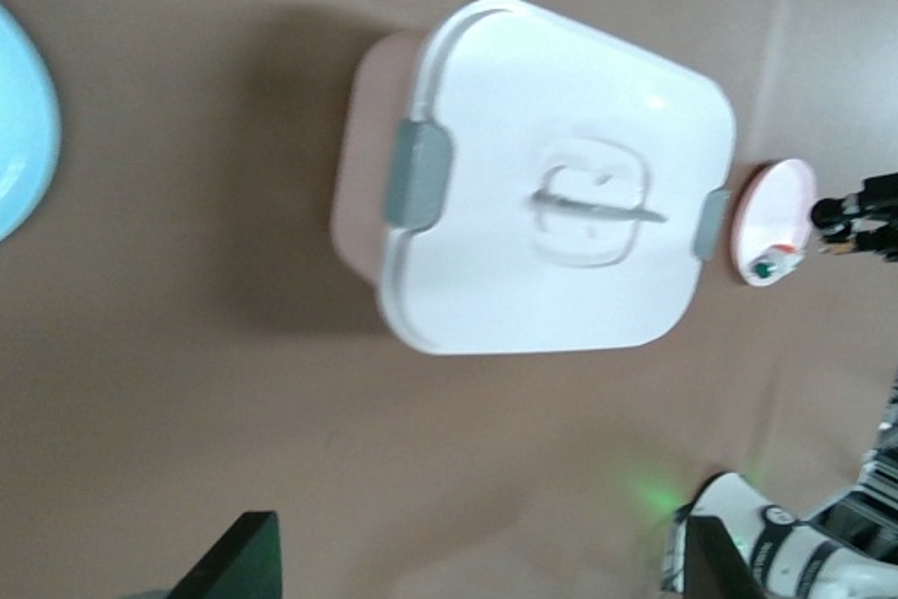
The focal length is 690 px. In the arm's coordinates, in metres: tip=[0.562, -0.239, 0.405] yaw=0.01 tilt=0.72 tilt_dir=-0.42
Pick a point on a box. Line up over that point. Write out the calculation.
Box: at (555, 181)
Spot straight below the gripper: (132, 221)
Error right in the image ~ 0.249 m
Error up in the image ~ 0.014 m
Image right, in the arm's axes = (cos(yaw), sin(yaw)) = (cos(0.01), sin(0.01)) = (1.000, 0.010)
Image up, in the arm's axes = (-sin(yaw), cos(yaw)) = (-0.010, 1.000)
Move = error right * image right + error up * image up = 0.249 * (1.000, 0.010) + 0.014 * (-0.010, 1.000) = (0.249, 0.016) m
Goal = tip + move = (0.562, -0.239) + (0.249, 0.016) = (0.811, -0.223) m
Distance to move = sqrt(0.249**2 + 0.016**2) = 0.250 m
Lined up already (within 0.02 m)? 0.250 >= 0.02, so no
